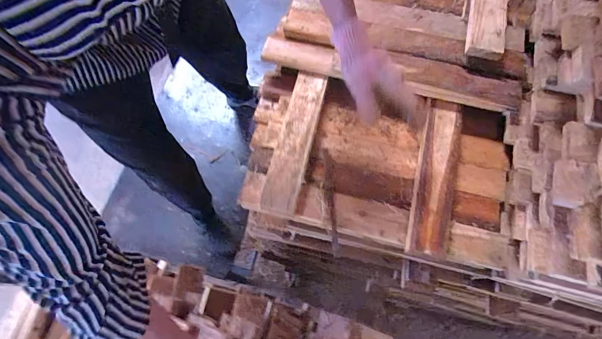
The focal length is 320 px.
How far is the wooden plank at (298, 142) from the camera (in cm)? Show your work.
Edge pixels: (312, 75), (276, 213)
Real size ≈ 27.6 cm
Apparent size = sqrt((312 - 276)^2 + (213 - 75)^2) = 143 px
Depth = focal length * real size / apparent size = 320 * 27.6 / 143 = 61.8 cm
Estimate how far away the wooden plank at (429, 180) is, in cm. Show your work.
Edge pixels: (446, 101), (424, 257)
Real size ≈ 29.6 cm
Apparent size = sqrt((446 - 424)^2 + (257 - 101)^2) = 158 px
Depth = focal length * real size / apparent size = 320 * 29.6 / 158 = 59.9 cm
